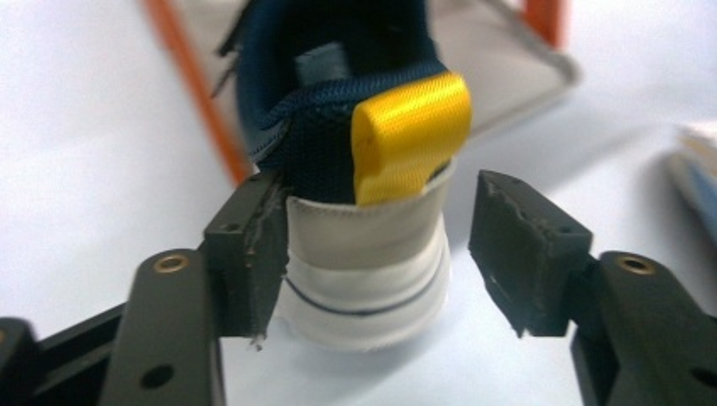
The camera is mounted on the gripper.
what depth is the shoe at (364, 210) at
4.5 inches
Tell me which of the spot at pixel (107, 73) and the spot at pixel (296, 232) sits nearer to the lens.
the spot at pixel (296, 232)
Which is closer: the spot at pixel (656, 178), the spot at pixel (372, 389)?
the spot at pixel (372, 389)
